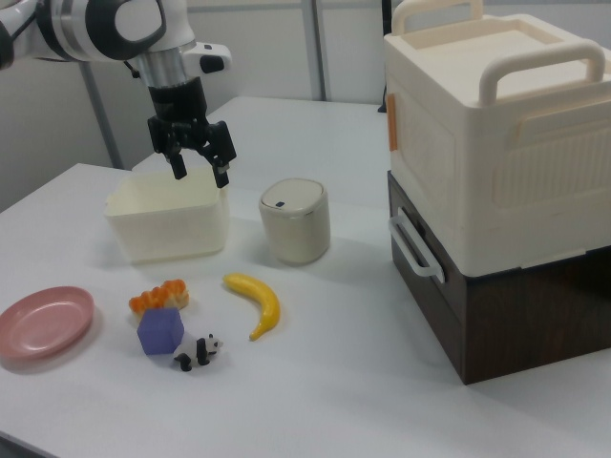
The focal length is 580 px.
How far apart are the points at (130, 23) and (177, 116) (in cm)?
16.0
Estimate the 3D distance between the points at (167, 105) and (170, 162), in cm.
12.7
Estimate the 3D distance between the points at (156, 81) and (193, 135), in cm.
9.8
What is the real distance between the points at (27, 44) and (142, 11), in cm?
15.4
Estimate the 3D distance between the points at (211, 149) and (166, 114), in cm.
8.2
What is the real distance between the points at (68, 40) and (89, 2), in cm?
6.1
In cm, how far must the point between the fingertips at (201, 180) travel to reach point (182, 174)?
4.4
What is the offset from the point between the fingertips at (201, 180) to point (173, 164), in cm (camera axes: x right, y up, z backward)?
-4.6, 2.6, -0.2
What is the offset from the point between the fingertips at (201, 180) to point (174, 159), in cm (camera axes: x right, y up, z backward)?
-4.4, 3.4, -0.2
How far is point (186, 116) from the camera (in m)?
0.827
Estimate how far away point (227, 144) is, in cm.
85.0
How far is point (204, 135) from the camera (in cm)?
86.4
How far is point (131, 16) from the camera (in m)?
0.690
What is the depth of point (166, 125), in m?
0.879
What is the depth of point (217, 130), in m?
0.829
